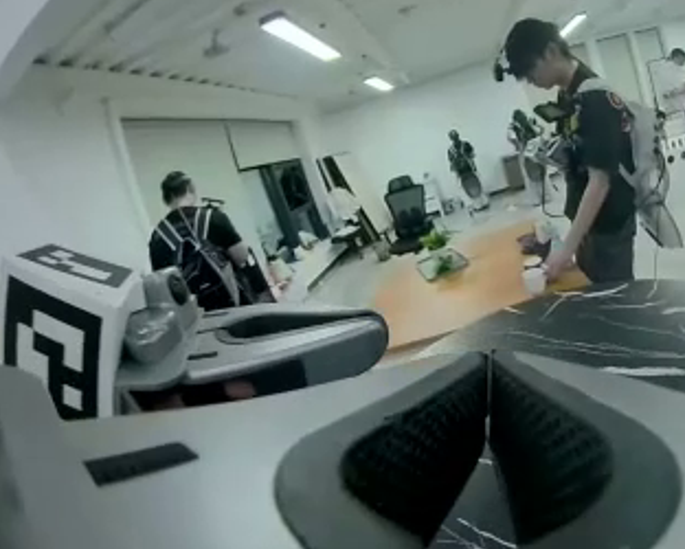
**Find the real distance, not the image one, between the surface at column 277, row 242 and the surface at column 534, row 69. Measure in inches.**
185.0 in

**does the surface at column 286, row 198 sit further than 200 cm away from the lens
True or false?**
true

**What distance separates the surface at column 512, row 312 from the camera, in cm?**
64.4 cm

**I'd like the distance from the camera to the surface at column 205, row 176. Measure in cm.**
395.9 cm

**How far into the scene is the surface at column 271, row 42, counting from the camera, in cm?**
303.2 cm

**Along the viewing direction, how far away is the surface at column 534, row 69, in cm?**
84.3 cm

